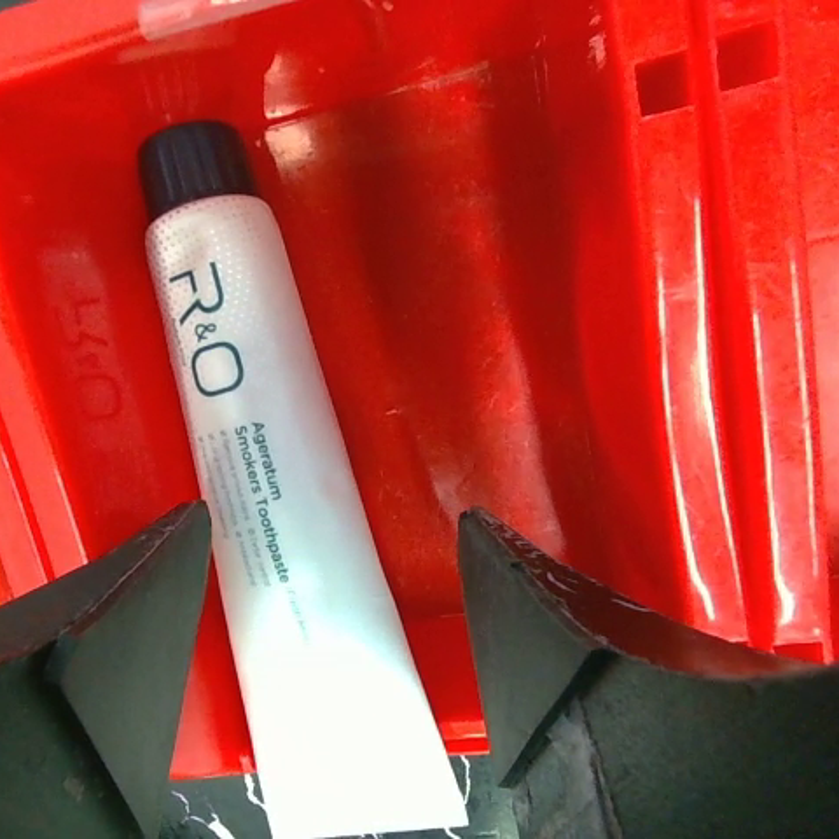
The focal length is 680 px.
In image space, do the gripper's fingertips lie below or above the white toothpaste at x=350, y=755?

Above.

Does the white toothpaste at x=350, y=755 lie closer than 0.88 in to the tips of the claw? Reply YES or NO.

NO.

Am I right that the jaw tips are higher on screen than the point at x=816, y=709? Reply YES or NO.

YES.

